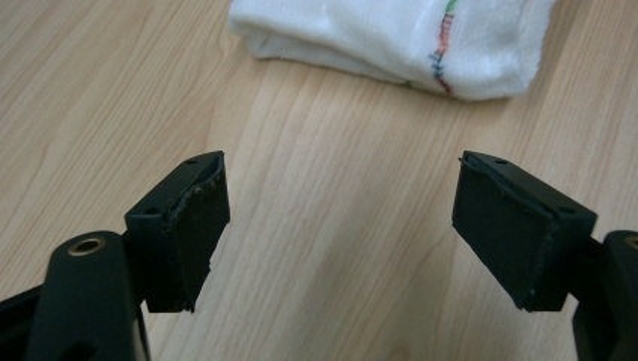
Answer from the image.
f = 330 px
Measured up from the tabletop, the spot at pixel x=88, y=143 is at 0 in.
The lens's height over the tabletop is 5 in.
